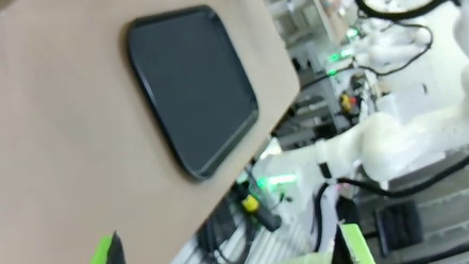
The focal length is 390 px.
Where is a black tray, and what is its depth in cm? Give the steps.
Pixel: (190, 75)
Endpoints: (163, 14), (227, 153)
Size in pixels = sqrt((227 - 163)^2 + (153 - 14)^2) = 153 px
Actual size: about 26.1 cm
Distance = focal length * actual size / size in pixels = 390 * 26.1 / 153 = 66.5 cm
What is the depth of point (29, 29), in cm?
40.0
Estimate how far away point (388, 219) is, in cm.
333.3
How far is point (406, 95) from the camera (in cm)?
248.8
